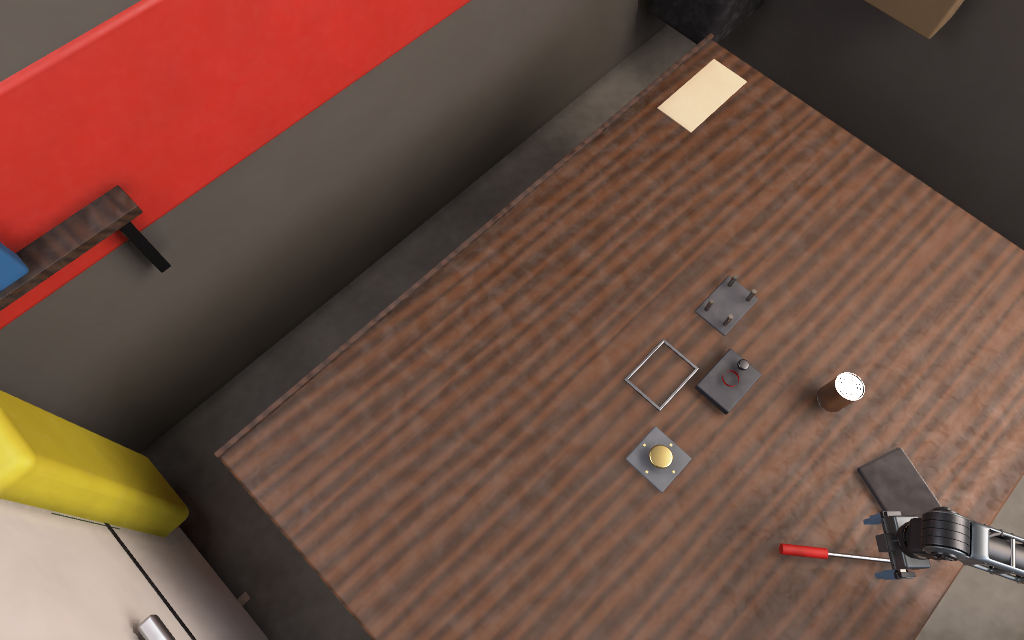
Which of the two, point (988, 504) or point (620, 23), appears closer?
point (988, 504)

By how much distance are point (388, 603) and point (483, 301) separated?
75.3cm

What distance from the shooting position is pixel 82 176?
4.741 ft

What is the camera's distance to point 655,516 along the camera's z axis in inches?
60.82

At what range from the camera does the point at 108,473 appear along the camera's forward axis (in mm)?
1676

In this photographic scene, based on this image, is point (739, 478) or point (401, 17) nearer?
point (739, 478)

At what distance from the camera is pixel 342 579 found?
1.476m

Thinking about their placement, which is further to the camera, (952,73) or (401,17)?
(952,73)

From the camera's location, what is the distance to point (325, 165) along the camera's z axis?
2.041 m

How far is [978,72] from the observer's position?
238.8 cm

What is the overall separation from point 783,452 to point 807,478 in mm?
78

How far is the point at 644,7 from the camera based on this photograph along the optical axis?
2.925 m

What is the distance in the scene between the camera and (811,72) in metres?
2.876

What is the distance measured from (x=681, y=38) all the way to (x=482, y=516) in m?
2.596

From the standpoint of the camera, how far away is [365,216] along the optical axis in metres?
2.398

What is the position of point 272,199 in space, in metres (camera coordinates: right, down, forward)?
(-0.701, -0.353, 1.966)

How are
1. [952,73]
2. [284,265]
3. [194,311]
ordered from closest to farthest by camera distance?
[194,311] < [284,265] < [952,73]

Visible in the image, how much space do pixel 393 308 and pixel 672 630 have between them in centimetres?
99.7

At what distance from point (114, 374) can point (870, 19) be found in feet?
9.492

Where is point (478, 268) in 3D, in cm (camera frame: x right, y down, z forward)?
(-9.0, -13.8, 179.5)

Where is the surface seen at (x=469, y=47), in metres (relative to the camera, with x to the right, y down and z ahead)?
(-0.138, -0.884, 2.179)

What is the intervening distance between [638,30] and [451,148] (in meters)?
1.161

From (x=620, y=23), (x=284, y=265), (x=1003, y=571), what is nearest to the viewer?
(x=1003, y=571)
